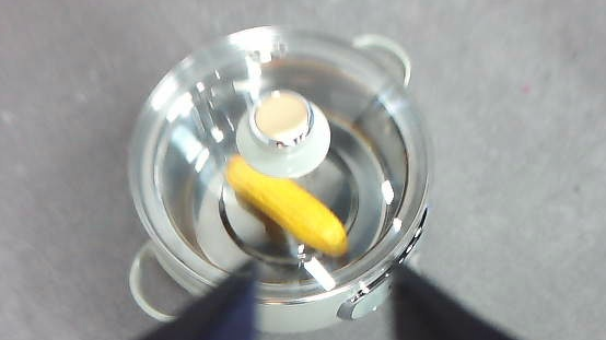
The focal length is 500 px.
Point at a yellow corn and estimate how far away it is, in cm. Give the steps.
Location: (279, 199)
Edges: (230, 162), (347, 248)
Span in pixels = √((347 − 230)² + (248 − 162)²) = 145 px
Real span ≈ 13.0 cm
Distance = focal length × real span / span in pixels = 500 × 13.0 / 145 = 44.8 cm
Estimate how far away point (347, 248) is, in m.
0.452
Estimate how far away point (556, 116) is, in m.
0.584
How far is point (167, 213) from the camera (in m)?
0.389
